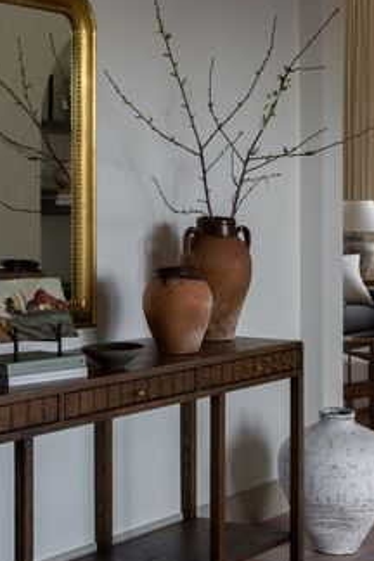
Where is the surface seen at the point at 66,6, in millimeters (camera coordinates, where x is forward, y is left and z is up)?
(4542, 408, 931)

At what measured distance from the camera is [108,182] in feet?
15.8

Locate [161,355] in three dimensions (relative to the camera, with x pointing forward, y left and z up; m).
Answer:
(4.41, 0.08, -0.24)

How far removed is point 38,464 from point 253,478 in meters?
1.37

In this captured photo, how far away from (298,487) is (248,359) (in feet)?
2.00

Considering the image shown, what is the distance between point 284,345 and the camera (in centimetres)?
475

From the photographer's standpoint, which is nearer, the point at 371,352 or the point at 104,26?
the point at 104,26

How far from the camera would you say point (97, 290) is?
4768 mm

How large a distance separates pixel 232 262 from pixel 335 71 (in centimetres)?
144

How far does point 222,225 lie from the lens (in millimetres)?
4858

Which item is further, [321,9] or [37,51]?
[321,9]

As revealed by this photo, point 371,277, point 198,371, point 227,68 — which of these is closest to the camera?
point 198,371

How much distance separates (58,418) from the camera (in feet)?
12.2

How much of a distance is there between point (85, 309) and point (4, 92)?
0.84 meters

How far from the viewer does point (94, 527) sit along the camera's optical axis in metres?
4.77

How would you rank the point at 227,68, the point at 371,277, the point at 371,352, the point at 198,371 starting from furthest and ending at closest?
the point at 371,277 > the point at 371,352 > the point at 227,68 > the point at 198,371

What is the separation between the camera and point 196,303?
14.6ft

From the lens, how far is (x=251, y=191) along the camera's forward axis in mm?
5564

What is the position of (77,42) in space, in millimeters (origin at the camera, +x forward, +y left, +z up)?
(4617, 379, 820)

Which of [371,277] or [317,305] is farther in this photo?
[371,277]

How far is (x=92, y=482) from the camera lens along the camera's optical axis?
15.7 ft

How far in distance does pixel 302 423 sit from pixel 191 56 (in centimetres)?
149

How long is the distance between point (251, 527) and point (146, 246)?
3.62ft
